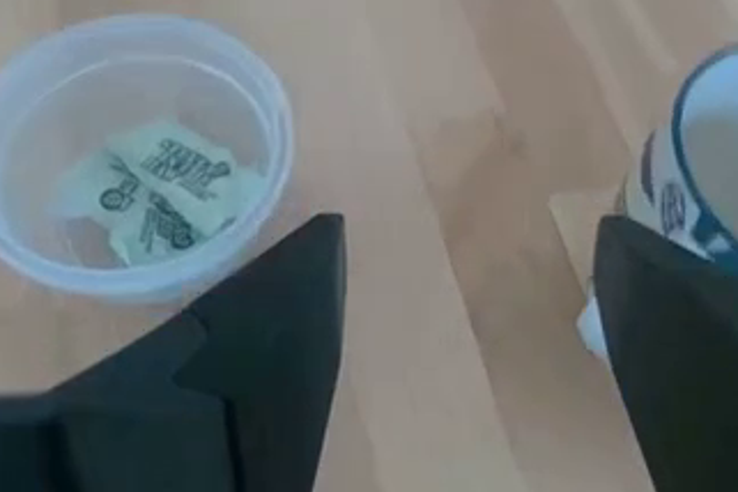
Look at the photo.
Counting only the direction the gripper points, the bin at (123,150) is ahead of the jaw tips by 16.4 cm.
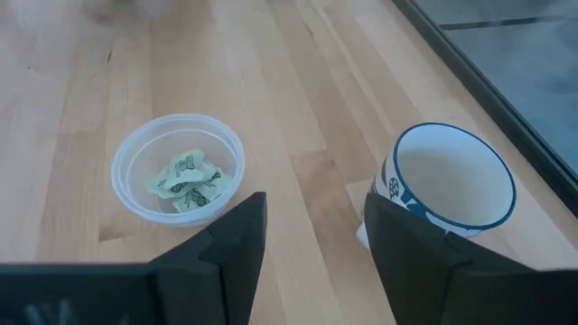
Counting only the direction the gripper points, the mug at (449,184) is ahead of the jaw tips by 12.1 cm.
